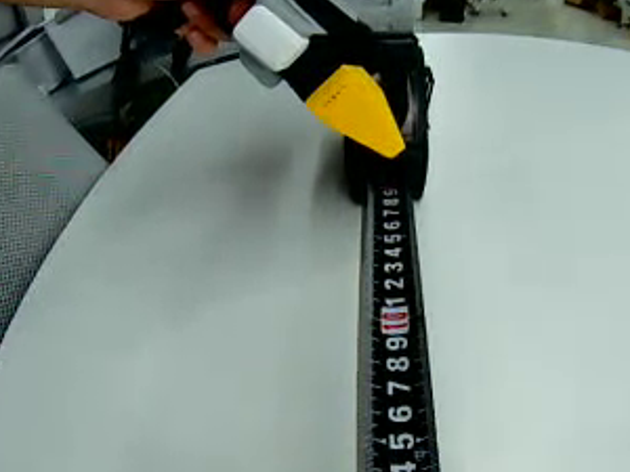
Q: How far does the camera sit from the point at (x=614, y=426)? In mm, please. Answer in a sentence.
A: The z-distance from the camera to the point at (x=614, y=426) is 120 millimetres.
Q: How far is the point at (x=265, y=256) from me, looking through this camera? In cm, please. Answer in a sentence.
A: Relative to the camera, the point at (x=265, y=256) sits at a depth of 23 centimetres.
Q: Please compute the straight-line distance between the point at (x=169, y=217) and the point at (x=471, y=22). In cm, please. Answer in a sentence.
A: The distance separating the point at (x=169, y=217) and the point at (x=471, y=22) is roughly 379 centimetres.
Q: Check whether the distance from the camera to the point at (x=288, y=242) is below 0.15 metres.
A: Nope.
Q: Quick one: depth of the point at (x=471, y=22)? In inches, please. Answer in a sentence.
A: The range from the camera to the point at (x=471, y=22) is 131 inches.
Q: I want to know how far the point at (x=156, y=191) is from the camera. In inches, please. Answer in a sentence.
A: From the lens, the point at (x=156, y=191) is about 12 inches away.
